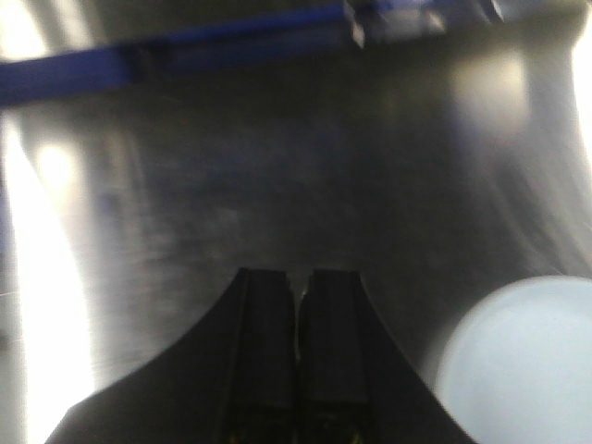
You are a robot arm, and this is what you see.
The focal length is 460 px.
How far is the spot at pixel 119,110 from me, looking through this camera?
35.6 centimeters
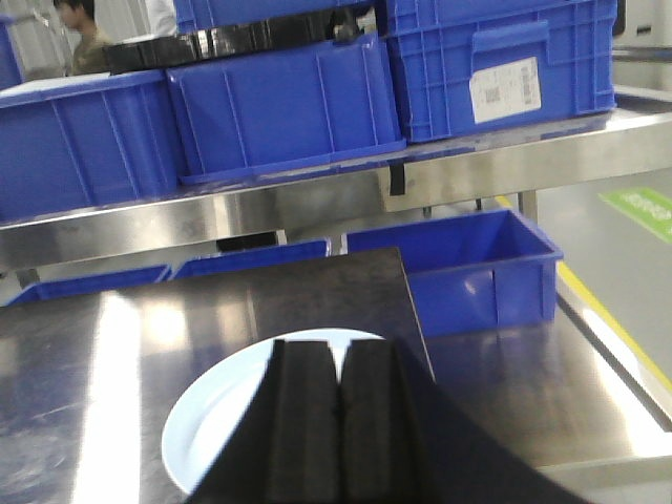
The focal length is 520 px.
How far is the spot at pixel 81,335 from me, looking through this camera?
57.3 centimeters
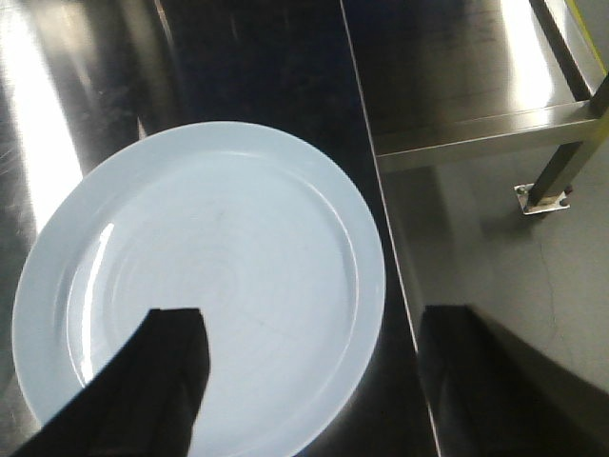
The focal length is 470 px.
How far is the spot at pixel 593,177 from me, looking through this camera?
109.4 centimeters
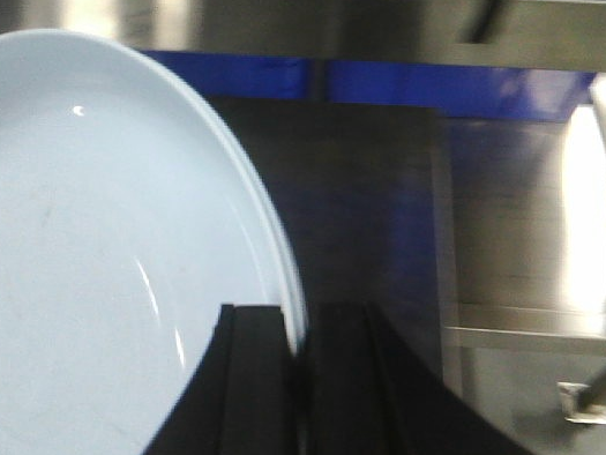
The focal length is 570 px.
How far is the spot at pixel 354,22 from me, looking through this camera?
40.9 centimeters
